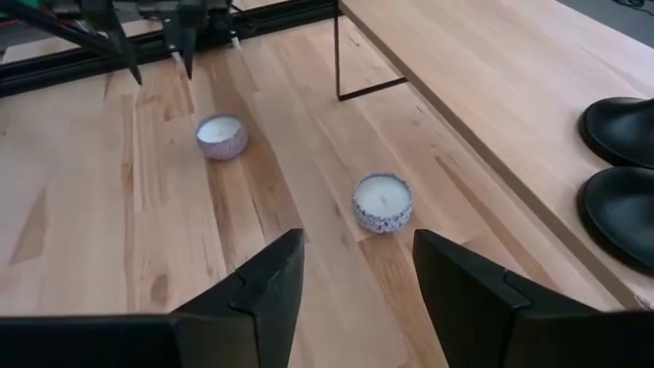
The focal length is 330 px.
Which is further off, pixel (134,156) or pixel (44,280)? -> pixel (134,156)
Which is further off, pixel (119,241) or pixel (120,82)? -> pixel (120,82)
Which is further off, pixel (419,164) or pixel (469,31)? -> pixel (419,164)
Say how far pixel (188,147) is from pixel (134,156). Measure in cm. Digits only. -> 7.2
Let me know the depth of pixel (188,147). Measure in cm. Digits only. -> 44.7
